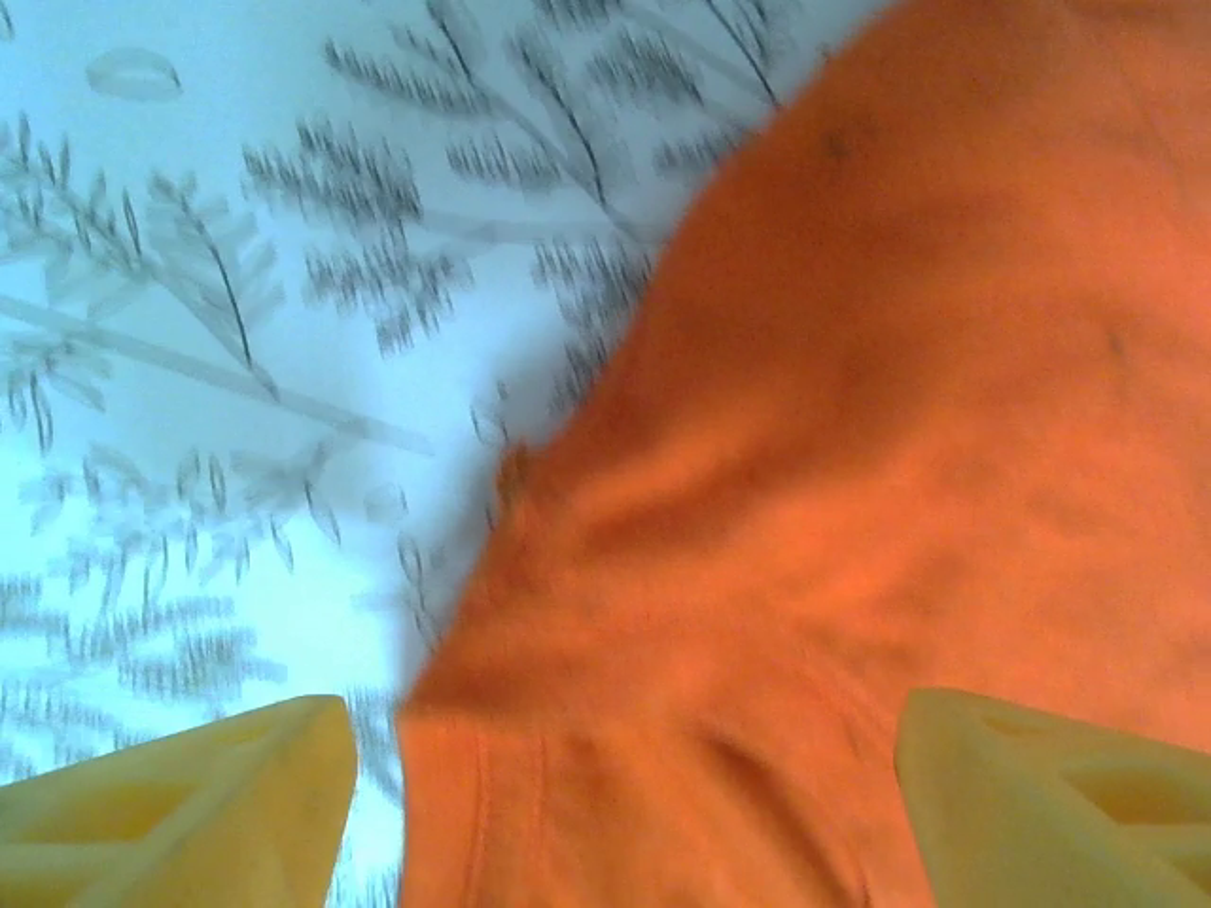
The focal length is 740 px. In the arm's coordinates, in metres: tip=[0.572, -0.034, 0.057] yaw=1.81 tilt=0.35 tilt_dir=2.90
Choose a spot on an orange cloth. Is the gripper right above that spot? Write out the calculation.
Orange cloth: at (884, 453)
Where the gripper would land: (595, 640)
Error right in the image ≈ 0.049 m
Error up in the image ≈ 0.029 m
Image right, in the arm's axes = (cos(yaw), sin(yaw)) = (cos(1.81), sin(1.81)) = (-0.237, 0.972)
Image up, in the arm's axes = (-sin(yaw), cos(yaw)) = (-0.972, -0.237)
Move = error right × image right + error up × image up = 0.049 × (-0.237, 0.972) + 0.029 × (-0.972, -0.237) = (-0.040, 0.041) m
Target = tip + move = (0.572, -0.034) + (-0.040, 0.041) = (0.532, 0.007) m
Length of the move = √((-0.040)² + 0.041²) = 0.057 m
Lined up (within 0.02 m)? 0.057 ≥ 0.02, so no
